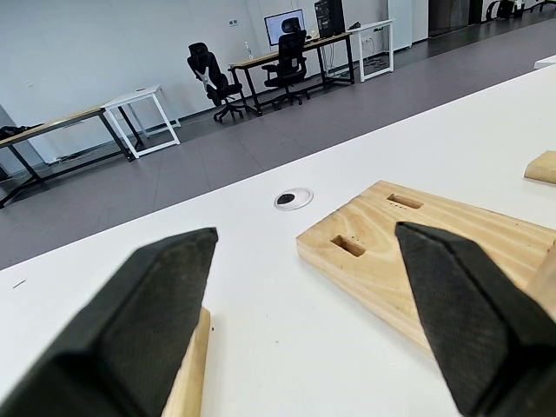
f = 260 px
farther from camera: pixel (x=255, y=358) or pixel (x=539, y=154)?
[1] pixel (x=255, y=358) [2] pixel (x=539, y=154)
2
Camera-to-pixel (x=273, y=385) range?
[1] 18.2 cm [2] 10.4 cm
1
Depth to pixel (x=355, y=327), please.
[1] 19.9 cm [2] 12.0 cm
1
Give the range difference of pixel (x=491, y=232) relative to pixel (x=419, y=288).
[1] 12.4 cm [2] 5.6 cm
1
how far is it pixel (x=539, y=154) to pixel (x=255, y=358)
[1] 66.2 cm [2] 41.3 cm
2
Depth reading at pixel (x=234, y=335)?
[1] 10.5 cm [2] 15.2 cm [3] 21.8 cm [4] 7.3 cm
3
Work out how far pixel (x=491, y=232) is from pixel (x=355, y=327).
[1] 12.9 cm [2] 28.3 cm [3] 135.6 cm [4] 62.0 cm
1
